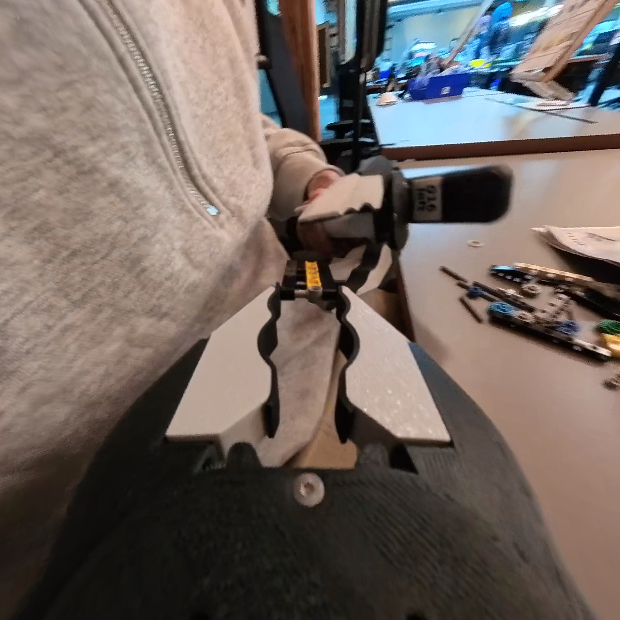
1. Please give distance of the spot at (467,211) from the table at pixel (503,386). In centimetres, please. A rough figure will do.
That's roughly 15 centimetres.
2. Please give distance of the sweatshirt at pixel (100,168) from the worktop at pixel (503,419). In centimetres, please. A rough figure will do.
That's roughly 27 centimetres.
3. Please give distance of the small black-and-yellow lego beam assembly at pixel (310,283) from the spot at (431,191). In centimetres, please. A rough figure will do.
That's roughly 18 centimetres.
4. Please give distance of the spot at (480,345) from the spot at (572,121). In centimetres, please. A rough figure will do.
That's roughly 101 centimetres.
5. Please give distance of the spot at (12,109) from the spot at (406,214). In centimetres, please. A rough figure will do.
That's roughly 26 centimetres.
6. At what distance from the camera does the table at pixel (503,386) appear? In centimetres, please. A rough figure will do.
21 centimetres, roughly.
